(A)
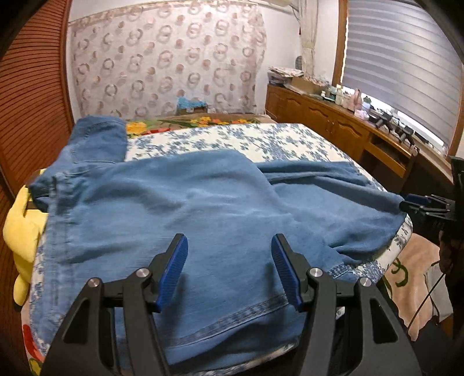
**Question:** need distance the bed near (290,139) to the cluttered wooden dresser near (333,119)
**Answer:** about 118 centimeters

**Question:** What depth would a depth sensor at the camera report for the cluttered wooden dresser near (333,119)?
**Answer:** about 123 centimeters

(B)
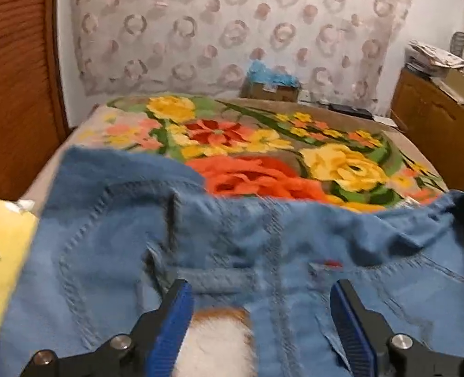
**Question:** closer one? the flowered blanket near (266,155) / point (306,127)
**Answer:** the flowered blanket near (266,155)

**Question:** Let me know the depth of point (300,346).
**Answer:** about 16 centimeters

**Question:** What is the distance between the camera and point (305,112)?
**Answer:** about 124 centimeters

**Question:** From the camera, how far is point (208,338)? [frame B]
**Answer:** about 15 centimeters

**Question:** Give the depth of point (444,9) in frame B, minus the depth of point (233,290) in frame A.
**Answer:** 126 centimeters

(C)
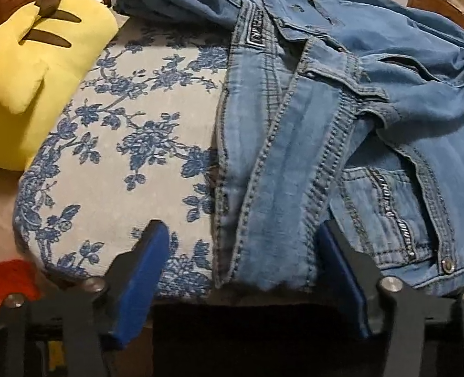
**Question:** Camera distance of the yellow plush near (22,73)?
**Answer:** about 31 centimeters

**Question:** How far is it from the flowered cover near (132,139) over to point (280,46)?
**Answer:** about 16 centimeters

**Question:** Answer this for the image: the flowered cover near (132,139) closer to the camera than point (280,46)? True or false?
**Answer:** true

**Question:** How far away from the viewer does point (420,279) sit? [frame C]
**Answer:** about 11 centimeters

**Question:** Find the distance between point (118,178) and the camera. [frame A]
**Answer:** about 18 centimeters

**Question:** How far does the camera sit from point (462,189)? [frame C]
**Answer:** about 14 centimeters

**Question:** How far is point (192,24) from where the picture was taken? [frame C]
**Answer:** about 26 centimeters

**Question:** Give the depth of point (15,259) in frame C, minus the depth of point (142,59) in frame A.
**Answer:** -99 centimeters

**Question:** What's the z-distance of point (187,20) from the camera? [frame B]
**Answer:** about 154 centimeters

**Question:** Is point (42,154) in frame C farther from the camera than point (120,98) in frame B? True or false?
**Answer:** false

